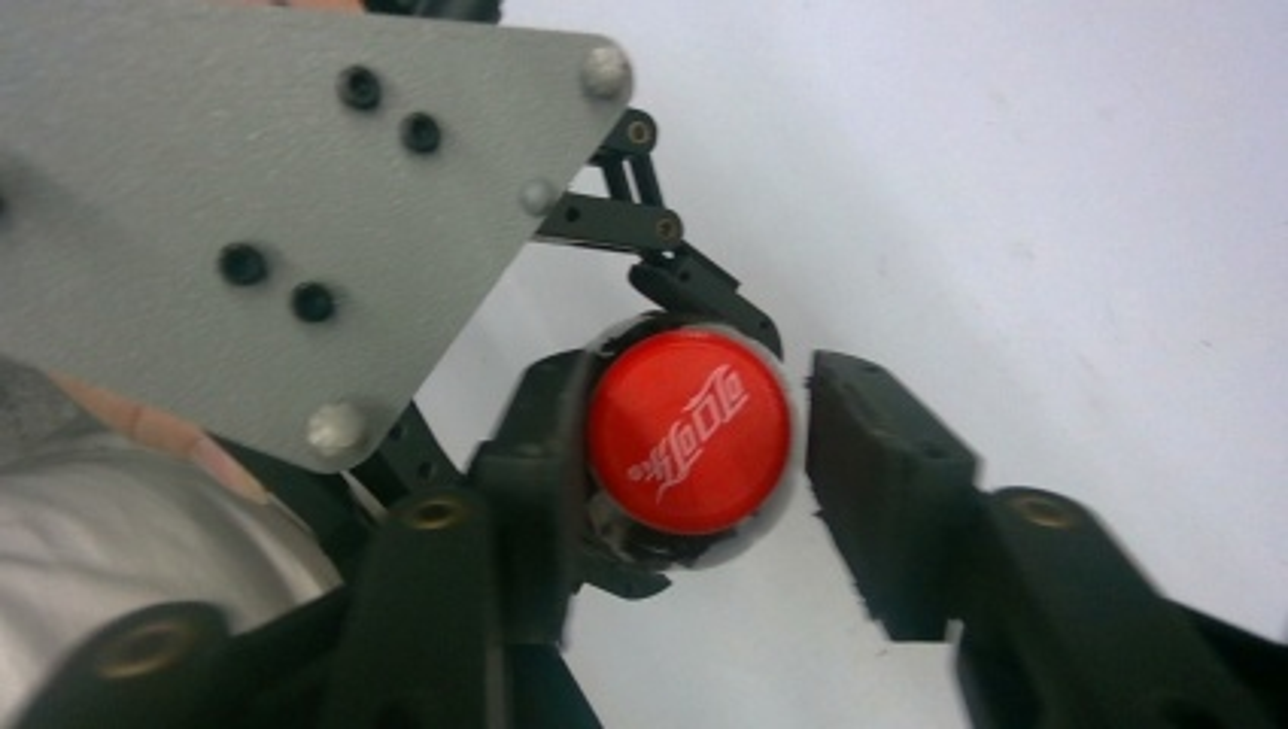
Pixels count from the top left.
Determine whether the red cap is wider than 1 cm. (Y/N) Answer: Y
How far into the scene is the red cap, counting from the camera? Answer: ~9.5 cm
